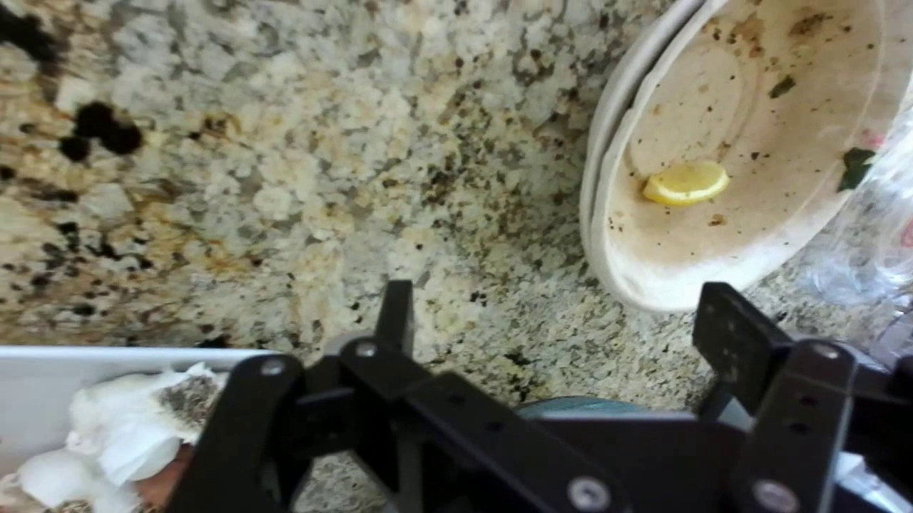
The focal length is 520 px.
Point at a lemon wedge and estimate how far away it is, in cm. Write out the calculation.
Pixel: (688, 184)
Edge pixels: (643, 195), (727, 174)
Size in the image = sqrt((727 - 643)^2 + (195 - 174)^2) = 87 px
Actual size ≈ 5.6 cm
Depth = focal length * actual size / size in the image = 520 * 5.6 / 87 = 33.5 cm
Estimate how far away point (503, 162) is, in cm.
28.9
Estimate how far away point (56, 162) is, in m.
0.21
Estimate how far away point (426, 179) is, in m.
0.28
